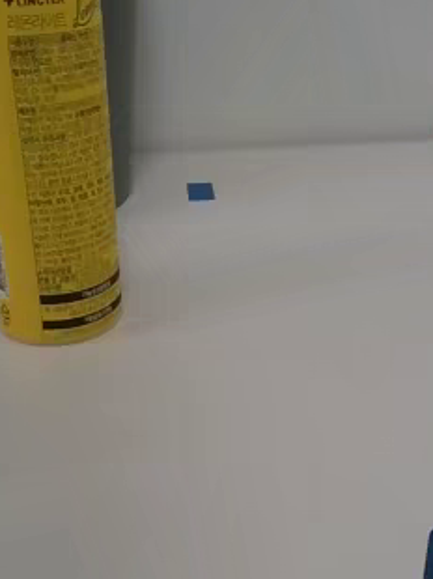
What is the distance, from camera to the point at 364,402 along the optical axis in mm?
303

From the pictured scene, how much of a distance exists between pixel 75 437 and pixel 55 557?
6.2 centimetres

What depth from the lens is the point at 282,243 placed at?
45.1 centimetres

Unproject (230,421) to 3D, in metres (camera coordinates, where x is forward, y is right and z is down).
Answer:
(0.290, 0.005, 0.053)

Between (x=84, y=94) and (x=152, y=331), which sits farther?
(x=152, y=331)

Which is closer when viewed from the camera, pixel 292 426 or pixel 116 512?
pixel 116 512

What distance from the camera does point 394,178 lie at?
0.56m

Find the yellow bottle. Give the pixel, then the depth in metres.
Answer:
(43, 103), 0.290 metres

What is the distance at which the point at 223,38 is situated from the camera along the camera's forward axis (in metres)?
0.60

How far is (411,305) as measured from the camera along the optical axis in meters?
0.38

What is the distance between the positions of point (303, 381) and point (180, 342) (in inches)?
2.51

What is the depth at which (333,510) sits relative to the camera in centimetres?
24.6

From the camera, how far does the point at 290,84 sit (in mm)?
622

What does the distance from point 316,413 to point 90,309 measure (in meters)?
0.12

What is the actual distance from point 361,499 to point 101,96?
19.2 centimetres

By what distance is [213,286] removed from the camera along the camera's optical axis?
398 millimetres

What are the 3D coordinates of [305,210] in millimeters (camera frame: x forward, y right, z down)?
(504, 59, -52)

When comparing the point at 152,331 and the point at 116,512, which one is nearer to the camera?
the point at 116,512
